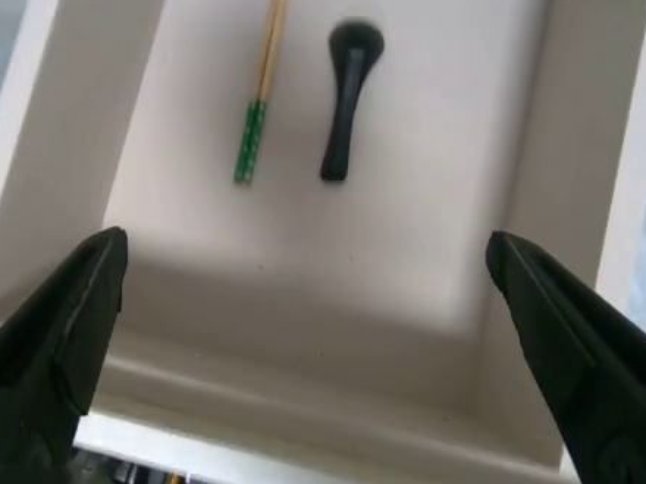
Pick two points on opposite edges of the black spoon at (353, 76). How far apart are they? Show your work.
Actual span ≈ 12.4 cm
Edges: (348, 159), (358, 20)
Span in pixels = √((358 - 348)² + (159 - 20)²) = 139 px
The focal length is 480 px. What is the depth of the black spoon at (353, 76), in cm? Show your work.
Depth = focal length · actual span / span in pixels = 480 · 12.4 / 139 = 42.8 cm
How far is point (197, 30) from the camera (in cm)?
43.4
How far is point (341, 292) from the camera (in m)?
0.411
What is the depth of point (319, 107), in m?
0.435
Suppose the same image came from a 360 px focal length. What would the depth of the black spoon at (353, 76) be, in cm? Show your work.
Depth = focal length · actual span / span in pixels = 360 · 12.4 / 139 = 32.1 cm
